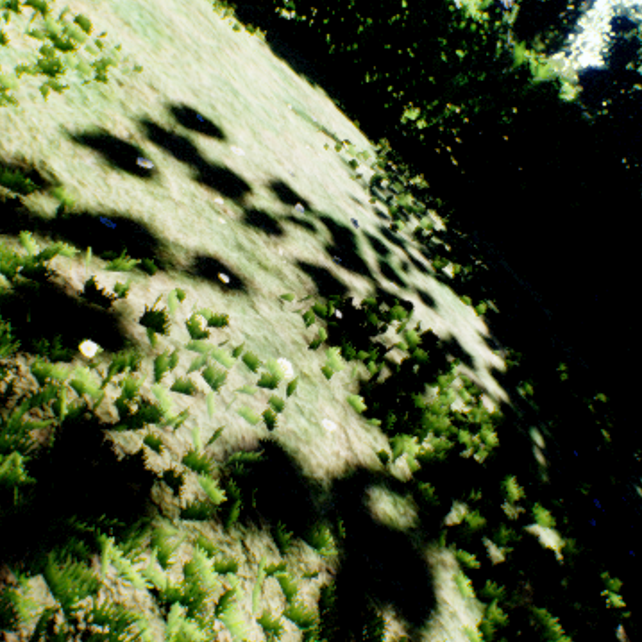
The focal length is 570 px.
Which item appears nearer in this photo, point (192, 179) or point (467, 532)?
point (467, 532)

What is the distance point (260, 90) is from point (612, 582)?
4.56 m

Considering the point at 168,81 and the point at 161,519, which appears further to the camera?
the point at 168,81

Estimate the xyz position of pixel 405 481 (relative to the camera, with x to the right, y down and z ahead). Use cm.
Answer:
(36, 69, 254)

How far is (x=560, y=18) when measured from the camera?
50.4 metres

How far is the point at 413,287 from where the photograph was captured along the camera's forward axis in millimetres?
4479

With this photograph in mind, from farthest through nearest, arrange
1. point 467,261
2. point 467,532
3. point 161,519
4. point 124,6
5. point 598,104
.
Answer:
point 598,104
point 467,261
point 124,6
point 467,532
point 161,519

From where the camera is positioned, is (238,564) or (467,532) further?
(467,532)

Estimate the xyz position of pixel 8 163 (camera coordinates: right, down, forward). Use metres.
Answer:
(-1.23, -0.62, 2.19)

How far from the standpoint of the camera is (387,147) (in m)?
7.46

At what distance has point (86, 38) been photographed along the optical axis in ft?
10.7

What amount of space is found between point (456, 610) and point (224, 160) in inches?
108

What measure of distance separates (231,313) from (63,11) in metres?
2.38

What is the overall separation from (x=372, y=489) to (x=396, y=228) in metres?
3.18

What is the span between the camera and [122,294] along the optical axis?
2.08 metres

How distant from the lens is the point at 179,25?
15.4 feet

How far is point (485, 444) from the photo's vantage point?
11.1ft

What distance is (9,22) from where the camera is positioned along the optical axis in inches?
115

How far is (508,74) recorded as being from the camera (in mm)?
8784

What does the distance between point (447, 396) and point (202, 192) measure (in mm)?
1852

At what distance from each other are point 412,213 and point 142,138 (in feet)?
12.2

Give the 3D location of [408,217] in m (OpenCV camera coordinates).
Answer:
(0.92, -1.10, 5.96)

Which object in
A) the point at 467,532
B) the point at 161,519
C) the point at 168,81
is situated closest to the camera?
the point at 161,519
